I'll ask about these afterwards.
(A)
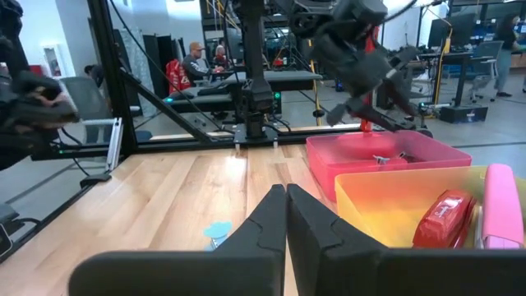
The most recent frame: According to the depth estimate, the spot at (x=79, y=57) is 4.0 metres from the camera.
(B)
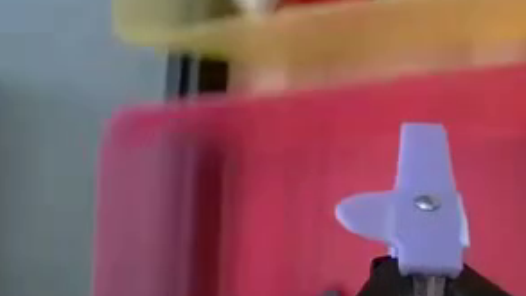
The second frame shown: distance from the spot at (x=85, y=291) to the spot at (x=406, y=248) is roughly 1.9 metres
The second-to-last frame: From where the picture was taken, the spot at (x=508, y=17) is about 4.4 metres away.
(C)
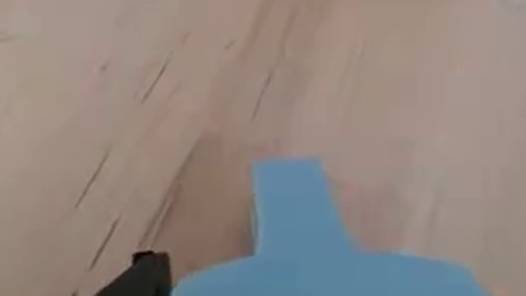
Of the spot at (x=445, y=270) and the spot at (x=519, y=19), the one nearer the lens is the spot at (x=445, y=270).
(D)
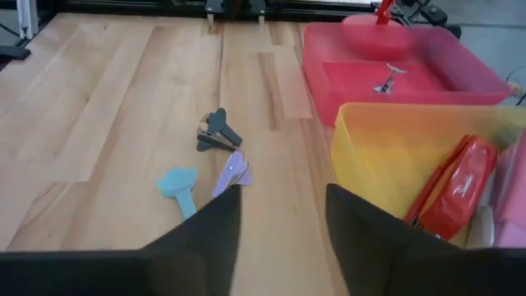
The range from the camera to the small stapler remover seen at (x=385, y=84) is 0.4 metres.
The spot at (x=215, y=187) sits 0.3 metres from the camera.
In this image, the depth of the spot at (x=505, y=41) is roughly 2.4 metres.
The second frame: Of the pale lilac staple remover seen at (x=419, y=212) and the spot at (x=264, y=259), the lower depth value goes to the pale lilac staple remover seen at (x=419, y=212).
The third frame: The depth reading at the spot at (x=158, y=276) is 0.1 metres.
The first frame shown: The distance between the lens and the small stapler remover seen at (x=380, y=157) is 0.6 metres.
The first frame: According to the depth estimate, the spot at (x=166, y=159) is 0.7 metres from the camera.
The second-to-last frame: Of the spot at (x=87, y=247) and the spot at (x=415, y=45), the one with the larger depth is the spot at (x=415, y=45).
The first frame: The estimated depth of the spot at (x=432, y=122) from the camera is 3.7 metres.
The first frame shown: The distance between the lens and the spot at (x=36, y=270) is 0.3 metres.
